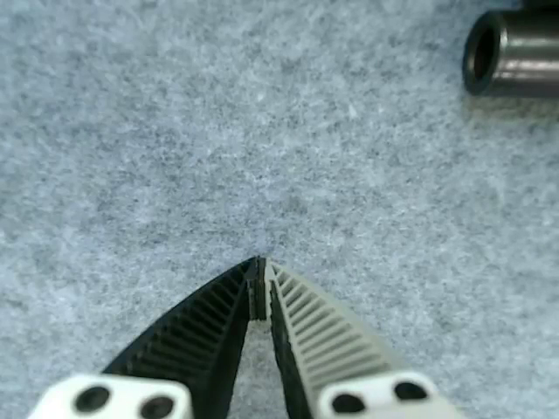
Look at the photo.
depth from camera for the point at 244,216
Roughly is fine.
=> 13 cm.
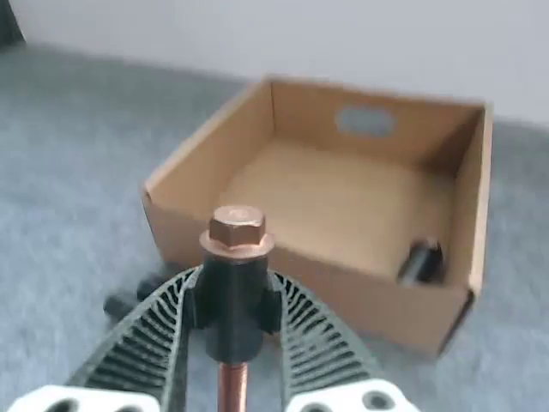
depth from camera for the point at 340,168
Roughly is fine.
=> 34 cm.
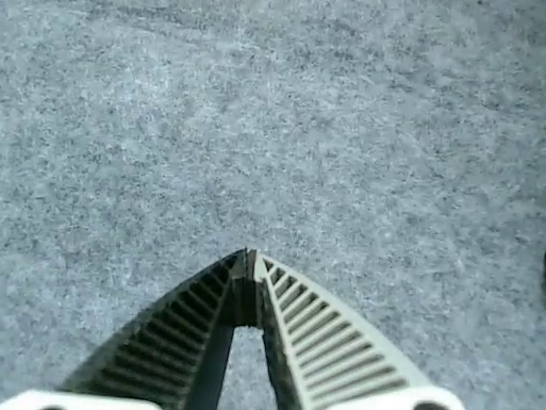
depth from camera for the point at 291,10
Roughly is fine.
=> 16 cm.
